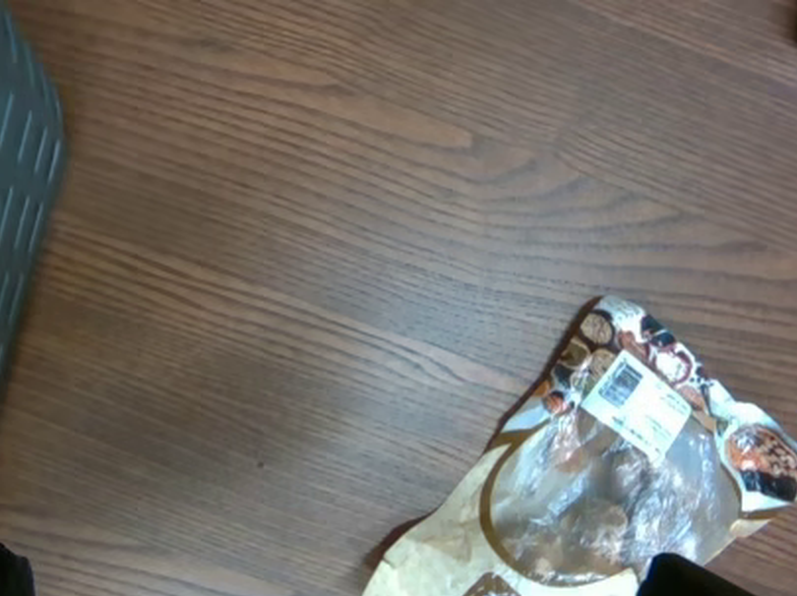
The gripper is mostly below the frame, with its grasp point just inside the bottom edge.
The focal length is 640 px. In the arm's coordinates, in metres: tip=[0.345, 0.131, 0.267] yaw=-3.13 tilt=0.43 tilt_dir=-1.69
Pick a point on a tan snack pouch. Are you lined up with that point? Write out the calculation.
Tan snack pouch: pixel (634, 469)
Where the gripper would land: (299, 399)
Offset right in the image ≈ 0.181 m
Offset up in the image ≈ -0.033 m
Image right, in the arm's axes = (cos(yaw), sin(yaw)) = (cos(-3.13), sin(-3.13)) = (-1.000, -0.012)
Image up, in the arm's axes = (-sin(yaw), cos(yaw)) = (0.012, -1.000)
Move = offset right · image right + offset up · image up = 0.181 · (-1.000, -0.012) + (-0.033) · (0.012, -1.000) = (-0.181, 0.031) m
New position = tip + move = (0.345, 0.131) + (-0.181, 0.031) = (0.164, 0.162) m
Distance to move = √((-0.181)² + 0.031²) = 0.184 m
Lined up (within 0.02 m)? 0.184 ≥ 0.02, so no
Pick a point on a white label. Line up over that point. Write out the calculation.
White label: pixel (634, 402)
Where the gripper would land: (299, 399)
Offset right in the image ≈ 0.181 m
Offset up in the image ≈ 0.003 m
Image right, in the arm's axes = (cos(yaw), sin(yaw)) = (cos(-3.13), sin(-3.13)) = (-1.000, -0.012)
Image up, in the arm's axes = (-sin(yaw), cos(yaw)) = (0.012, -1.000)
Move = offset right · image right + offset up · image up = 0.181 · (-1.000, -0.012) + 0.003 · (0.012, -1.000) = (-0.181, -0.005) m
New position = tip + move = (0.345, 0.131) + (-0.181, -0.005) = (0.164, 0.126) m
Distance to move = √((-0.181)² + (-0.005)²) = 0.181 m
Lined up already (within 0.02 m)? 0.181 ≥ 0.02, so no
